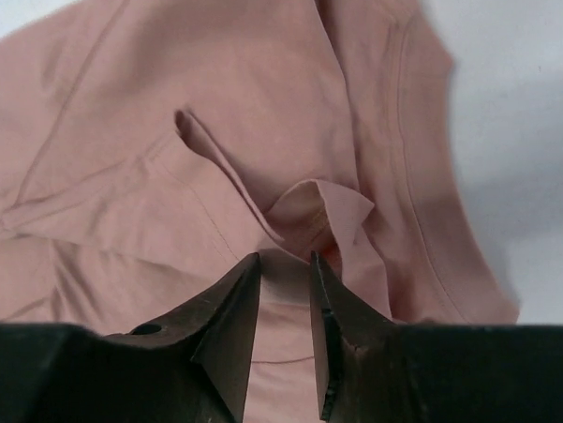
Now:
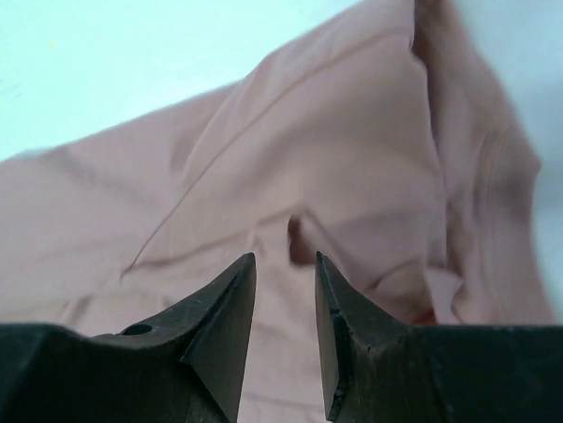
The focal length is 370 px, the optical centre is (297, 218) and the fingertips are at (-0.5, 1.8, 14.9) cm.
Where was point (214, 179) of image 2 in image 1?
[90, 93]
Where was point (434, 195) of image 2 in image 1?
[336, 101]
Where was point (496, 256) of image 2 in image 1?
[410, 173]
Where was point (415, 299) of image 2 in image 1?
[318, 223]
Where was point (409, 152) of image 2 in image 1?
[303, 50]
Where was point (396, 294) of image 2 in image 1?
[296, 216]
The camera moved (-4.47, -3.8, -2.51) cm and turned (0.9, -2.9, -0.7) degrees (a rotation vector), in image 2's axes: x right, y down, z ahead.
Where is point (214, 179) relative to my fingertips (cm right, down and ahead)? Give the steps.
Match in image 1: (90, 93)
Lens distortion: small
With the camera's turn undone = (90, 93) rotated by (-0.9, 2.9, 0.7) degrees = (116, 100)
Disparity in x = 116 - 214 = -98 px
Pixels from centre = 116 - 297 = -181 px
Depth = (focal length * move right - pixels from centre * move ahead) / disparity = (370 * (-4.47) - (-181) * (-2.51)) / (-98) = (-1653.9 - 454.31) / (-98) = -2108.21 / (-98) = 21.5 cm
Right of the camera = (x - centre x) * depth / focal length = (214 - 297) * 21.5 / 370 = -4.8 cm
Down from the camera = (y - centre y) * depth / focal length = (179 - 218) * 21.5 / 370 = -2.3 cm
Offset = (right, down, depth) - fingertips = (-4.8, -2.3, 21.5) - (-0.5, 1.8, 14.9) = (-4.3, -4.1, 6.6) cm
Would the fingertips close on that exact spot? no
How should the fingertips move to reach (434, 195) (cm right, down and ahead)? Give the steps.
Match in image 1: (336, 101)
Lens distortion: small
With the camera's turn undone = (336, 101) rotated by (-0.9, 2.9, 0.7) degrees = (356, 107)
Disparity in y = 107 - 195 = -88 px
Pixels from centre = 107 - 218 = -111 px
Depth = (focal length * move down - pixels from centre * move ahead) / disparity = (370 * (-3.8) - (-111) * (-2.51)) / (-88) = (-1406 - 278.61) / (-88) = -1684.61 / (-88) = 19.1 cm
Right of the camera = (x - centre x) * depth / focal length = (434 - 297) * 19.1 / 370 = 7.1 cm
Down from the camera = (y - centre y) * depth / focal length = (195 - 218) * 19.1 / 370 = -1.2 cm
Offset = (right, down, depth) - fingertips = (7.1, -1.2, 19.1) - (-0.5, 1.8, 14.9) = (7.6, -3.0, 4.2) cm
Would the fingertips close on that exact spot? no
